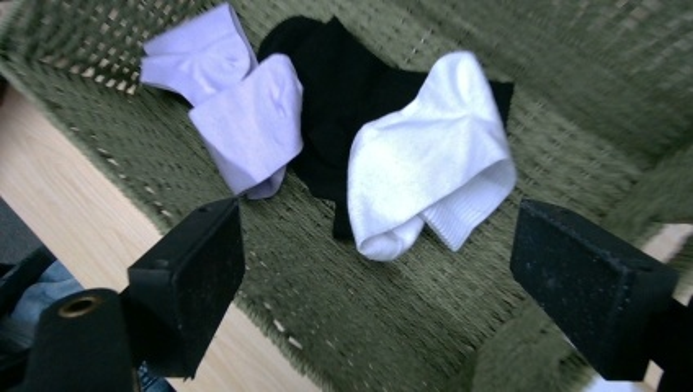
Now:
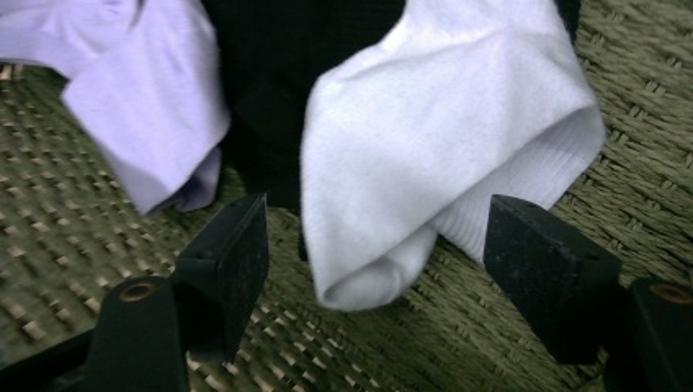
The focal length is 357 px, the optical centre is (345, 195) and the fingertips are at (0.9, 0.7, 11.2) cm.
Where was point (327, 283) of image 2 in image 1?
[362, 238]
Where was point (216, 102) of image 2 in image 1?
[299, 130]
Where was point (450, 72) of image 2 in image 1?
[440, 133]
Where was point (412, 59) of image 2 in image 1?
[419, 123]
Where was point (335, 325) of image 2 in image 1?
[348, 287]
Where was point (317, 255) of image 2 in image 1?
[357, 224]
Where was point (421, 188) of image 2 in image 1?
[419, 193]
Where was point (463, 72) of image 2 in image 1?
[447, 134]
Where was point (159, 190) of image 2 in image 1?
[249, 180]
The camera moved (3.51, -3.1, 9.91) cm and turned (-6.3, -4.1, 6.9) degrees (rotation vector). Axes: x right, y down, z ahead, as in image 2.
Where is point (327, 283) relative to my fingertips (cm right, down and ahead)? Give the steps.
In image 1: (362, 238)
Lens distortion: small
Corrected for the turn = (362, 238) rotated by (6.3, 4.1, -6.9) degrees = (390, 195)
Parallax in y = 195 − 283 = -88 px
Pixels from centre = 195 − 195 = 0 px
Depth = (focal length × move down − pixels from centre × move ahead) ÷ parallax = (357 × (-3.1) − 0 × 9.91) ÷ (-88) = (-1106.7 − 0) ÷ (-88) = -1106.7 ÷ (-88) = 12.6 cm
Right of the camera = (x − centre x) × depth ÷ focal length = (327 − 345) × 12.6 ÷ 357 = -0.6 cm
Down from the camera = (y − centre y) × depth ÷ focal length = (283 − 195) × 12.6 ÷ 357 = 3.1 cm
Offset = (right, down, depth) − fingertips = (-0.6, 3.1, 12.6) − (0.9, 0.7, 11.2) = (-1.5, 2.4, 1.4) cm
Between the fingers? no
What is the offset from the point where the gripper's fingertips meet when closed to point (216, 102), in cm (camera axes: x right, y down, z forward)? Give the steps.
In image 1: (299, 130)
Lens distortion: small
Corrected for the turn = (299, 130) rotated by (6.3, 4.1, -6.9) degrees = (314, 94)
Parallax in x = 314 − 216 = 98 px
Pixels from centre = 314 − 345 = -31 px
Depth = (focal length × move right − pixels from centre × move ahead) ÷ parallax = (357 × 3.51 − (-31) × 9.91) ÷ 98 = (1253.07 − (-307.21)) ÷ 98 = 1560.28 ÷ 98 = 15.9 cm
Right of the camera = (x − centre x) × depth ÷ focal length = (216 − 345) × 15.9 ÷ 357 = -5.7 cm
Down from the camera = (y − centre y) × depth ÷ focal length = (102 − 195) × 15.9 ÷ 357 = -4.1 cm
Offset = (right, down, depth) − fingertips = (-5.7, -4.1, 15.9) − (0.9, 0.7, 11.2) = (-6.6, -4.8, 4.7) cm
Between the fingers? no
